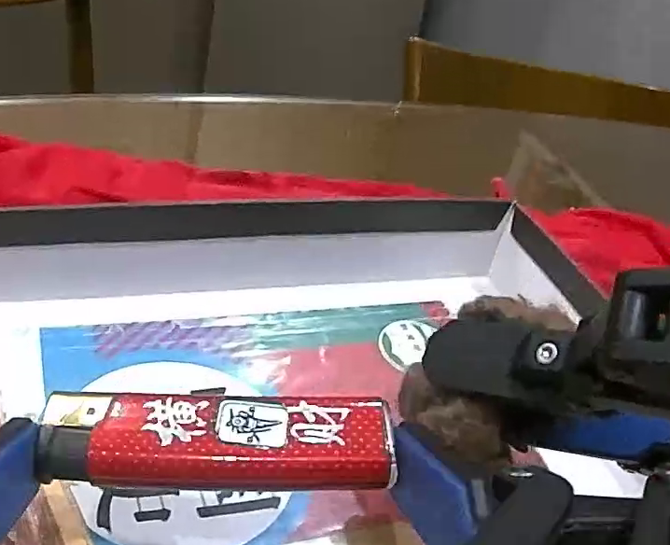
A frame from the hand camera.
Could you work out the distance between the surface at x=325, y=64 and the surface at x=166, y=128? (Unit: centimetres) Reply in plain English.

The distance of the surface at x=325, y=64 from the surface at x=166, y=128 is about 105.8 cm.

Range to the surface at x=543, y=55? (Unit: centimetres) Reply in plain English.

From the lens, the surface at x=543, y=55 is about 123.9 cm away.

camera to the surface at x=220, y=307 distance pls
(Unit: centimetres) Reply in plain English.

In camera coordinates, the surface at x=220, y=307 has a depth of 25.2 cm.

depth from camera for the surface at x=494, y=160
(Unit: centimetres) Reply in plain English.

The surface at x=494, y=160 has a depth from the camera of 48.3 cm.

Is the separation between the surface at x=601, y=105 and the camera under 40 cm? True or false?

false

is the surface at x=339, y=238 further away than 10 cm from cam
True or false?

true

